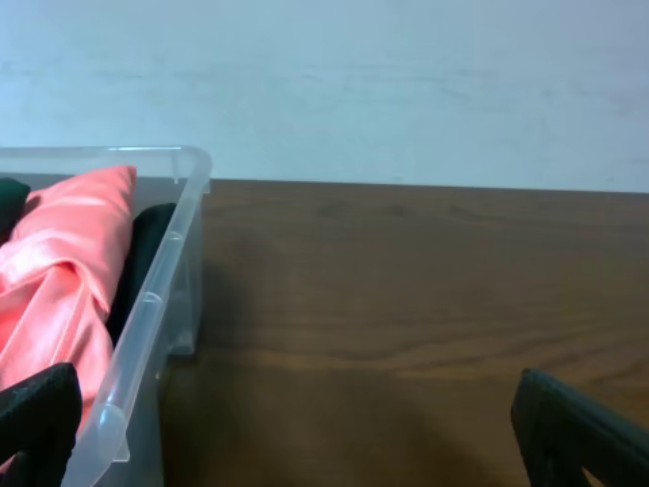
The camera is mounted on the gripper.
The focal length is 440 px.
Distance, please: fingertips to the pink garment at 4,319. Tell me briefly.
About 148 mm straight-line.

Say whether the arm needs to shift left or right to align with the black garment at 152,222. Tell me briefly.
Left!

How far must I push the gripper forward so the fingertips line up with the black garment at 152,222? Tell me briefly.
Something like 180 mm.

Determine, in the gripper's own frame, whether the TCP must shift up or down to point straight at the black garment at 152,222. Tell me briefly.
You'd move down.

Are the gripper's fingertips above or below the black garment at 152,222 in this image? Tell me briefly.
In the image, the gripper's fingertips are below the black garment at 152,222.

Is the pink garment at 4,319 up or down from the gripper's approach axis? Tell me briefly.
You'd move down.

